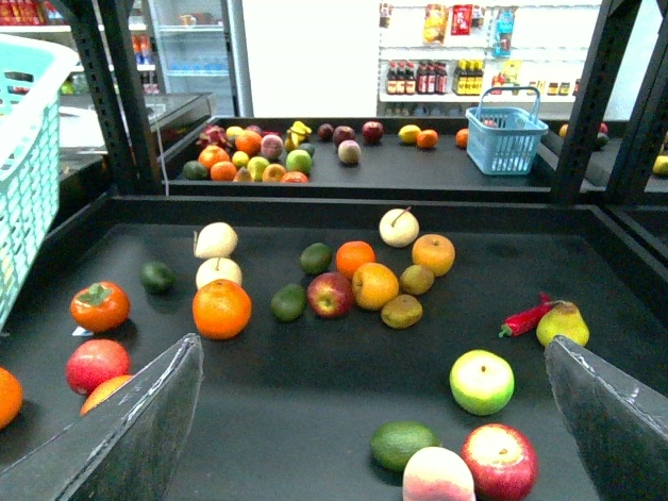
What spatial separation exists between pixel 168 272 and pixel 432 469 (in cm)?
60.2

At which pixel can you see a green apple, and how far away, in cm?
(482, 382), 55.7 cm

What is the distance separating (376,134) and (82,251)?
116.9cm

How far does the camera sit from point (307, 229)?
1050mm

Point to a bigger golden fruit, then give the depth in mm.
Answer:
(373, 285), 746 mm

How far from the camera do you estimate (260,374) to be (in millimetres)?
644

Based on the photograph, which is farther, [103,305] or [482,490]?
[103,305]

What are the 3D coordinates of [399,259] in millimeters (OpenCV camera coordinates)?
(144, 19, 932)

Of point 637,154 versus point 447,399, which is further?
point 637,154

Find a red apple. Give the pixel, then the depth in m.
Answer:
(499, 462), 0.453 m

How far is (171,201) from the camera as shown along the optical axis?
1.049m

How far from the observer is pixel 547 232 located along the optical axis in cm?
102.5

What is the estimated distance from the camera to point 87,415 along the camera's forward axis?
69 millimetres

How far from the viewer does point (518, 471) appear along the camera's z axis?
0.446 m

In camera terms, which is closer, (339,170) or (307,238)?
(307,238)

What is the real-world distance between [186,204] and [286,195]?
0.260 metres

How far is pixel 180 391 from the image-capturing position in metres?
0.087

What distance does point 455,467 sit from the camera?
0.438 m

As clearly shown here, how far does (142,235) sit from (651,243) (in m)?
1.134

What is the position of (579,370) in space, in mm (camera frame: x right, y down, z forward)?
(51, 25, 87)
